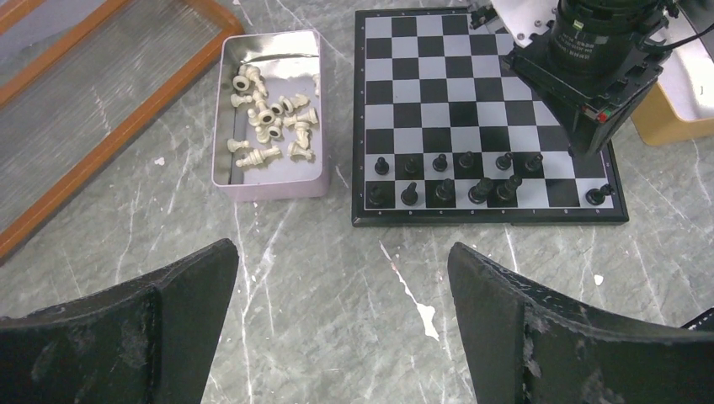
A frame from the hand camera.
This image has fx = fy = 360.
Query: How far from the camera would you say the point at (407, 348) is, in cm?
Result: about 35.6 centimeters
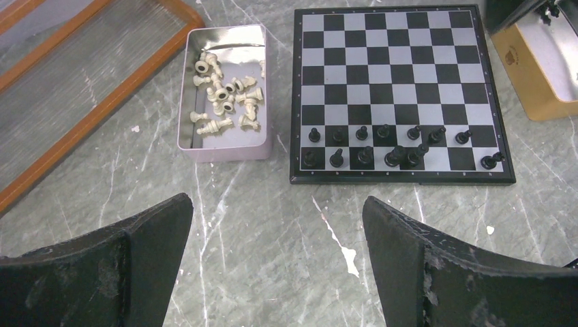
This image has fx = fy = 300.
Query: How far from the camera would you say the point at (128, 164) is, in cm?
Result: about 42.3 centimeters
